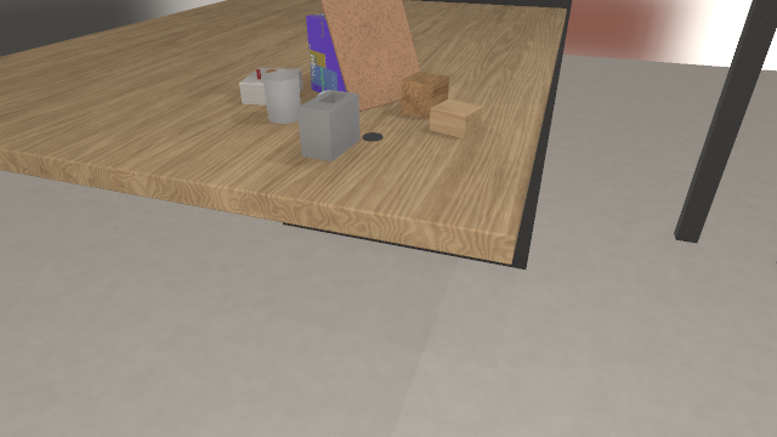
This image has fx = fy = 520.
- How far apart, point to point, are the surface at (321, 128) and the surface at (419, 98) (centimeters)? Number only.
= 17.6
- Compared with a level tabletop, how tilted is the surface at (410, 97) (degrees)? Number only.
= 90
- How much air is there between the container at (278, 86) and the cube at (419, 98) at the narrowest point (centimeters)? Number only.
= 13.1
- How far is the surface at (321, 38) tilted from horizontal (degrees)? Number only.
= 90
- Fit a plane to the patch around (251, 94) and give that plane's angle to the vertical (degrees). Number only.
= 0
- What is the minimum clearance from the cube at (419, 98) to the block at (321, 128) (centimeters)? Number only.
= 10.5
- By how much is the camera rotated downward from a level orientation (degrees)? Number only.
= 31
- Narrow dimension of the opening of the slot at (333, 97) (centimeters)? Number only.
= 1.9
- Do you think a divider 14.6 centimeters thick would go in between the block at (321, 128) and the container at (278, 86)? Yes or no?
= No.
